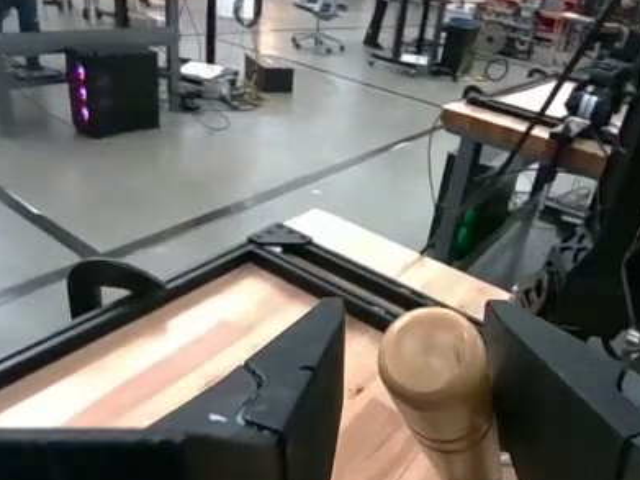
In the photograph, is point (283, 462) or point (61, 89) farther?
point (61, 89)

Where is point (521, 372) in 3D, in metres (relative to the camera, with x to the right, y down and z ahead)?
(0.032, 0.021, 0.082)

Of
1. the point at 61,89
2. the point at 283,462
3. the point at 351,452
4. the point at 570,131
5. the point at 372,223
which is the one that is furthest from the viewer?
the point at 61,89

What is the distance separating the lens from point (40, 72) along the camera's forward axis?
135.45 inches

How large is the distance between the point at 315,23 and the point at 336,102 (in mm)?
1802

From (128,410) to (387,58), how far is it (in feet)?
19.684

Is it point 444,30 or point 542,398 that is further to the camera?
point 444,30

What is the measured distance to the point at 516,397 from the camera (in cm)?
8.5

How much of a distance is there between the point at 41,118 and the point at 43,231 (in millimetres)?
1559

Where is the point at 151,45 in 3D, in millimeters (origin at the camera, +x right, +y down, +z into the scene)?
(-1152, -1342, 3741)

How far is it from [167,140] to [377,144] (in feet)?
4.902

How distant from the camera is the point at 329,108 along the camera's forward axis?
4748 millimetres

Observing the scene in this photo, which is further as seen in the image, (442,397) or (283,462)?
(442,397)

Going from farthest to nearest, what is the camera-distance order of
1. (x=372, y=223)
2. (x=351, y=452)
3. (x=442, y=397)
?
(x=372, y=223) > (x=351, y=452) > (x=442, y=397)

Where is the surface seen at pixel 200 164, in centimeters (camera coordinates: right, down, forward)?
(-71.1, -45.3, 325.8)

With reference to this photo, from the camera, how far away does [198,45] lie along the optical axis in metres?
4.912

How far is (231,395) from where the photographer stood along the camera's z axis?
6.8 cm

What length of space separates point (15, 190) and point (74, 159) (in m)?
0.480

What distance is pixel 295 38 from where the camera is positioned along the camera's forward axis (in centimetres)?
589.3

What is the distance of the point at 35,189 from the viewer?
273.1 centimetres

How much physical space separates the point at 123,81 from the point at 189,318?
3.263 metres

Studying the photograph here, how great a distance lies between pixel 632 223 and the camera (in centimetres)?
39.5

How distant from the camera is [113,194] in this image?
2.784m
